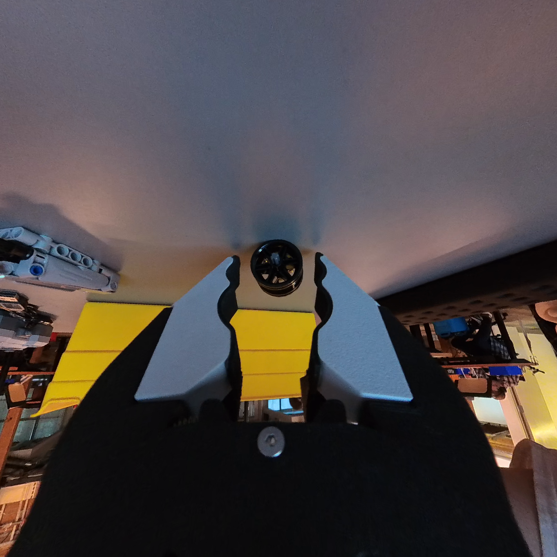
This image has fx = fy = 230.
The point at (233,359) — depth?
7 centimetres
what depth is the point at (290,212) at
12 centimetres
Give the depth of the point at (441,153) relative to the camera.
9 centimetres
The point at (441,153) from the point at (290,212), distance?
6 centimetres
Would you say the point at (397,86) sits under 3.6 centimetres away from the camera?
no
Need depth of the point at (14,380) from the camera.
295 centimetres
